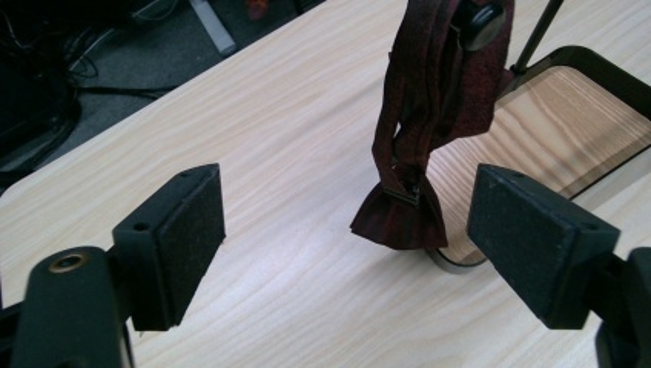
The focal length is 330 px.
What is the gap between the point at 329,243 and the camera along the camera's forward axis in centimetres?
26.3

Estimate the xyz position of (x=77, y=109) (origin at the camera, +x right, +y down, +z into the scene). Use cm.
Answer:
(-98.0, -29.5, 130.5)

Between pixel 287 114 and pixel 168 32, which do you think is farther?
pixel 168 32

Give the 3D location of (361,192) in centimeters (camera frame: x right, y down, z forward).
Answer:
(3.0, 0.7, 27.7)

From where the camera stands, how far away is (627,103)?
25.9 cm

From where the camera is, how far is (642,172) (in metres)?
0.24

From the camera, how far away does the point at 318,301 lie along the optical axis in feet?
0.81

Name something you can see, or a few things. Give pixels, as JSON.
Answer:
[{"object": "bow tie", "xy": [429, 115]}]

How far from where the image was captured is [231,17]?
4.574ft

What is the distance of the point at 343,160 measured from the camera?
0.961 ft

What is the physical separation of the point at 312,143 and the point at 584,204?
0.22m

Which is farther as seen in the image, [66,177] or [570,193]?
[66,177]

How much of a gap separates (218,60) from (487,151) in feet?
4.13

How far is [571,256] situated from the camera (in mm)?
70

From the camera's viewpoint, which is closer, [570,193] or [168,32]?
[570,193]

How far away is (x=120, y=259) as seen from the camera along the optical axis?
2.72 inches

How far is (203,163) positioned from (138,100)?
3.871ft

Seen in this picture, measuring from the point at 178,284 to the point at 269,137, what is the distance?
9.91 inches
